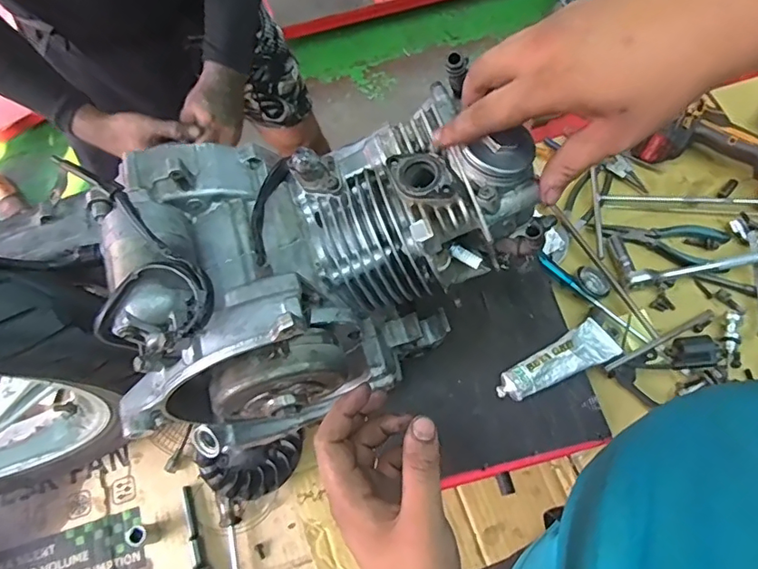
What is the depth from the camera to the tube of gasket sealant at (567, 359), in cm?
52.5
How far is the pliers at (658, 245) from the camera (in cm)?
75.4
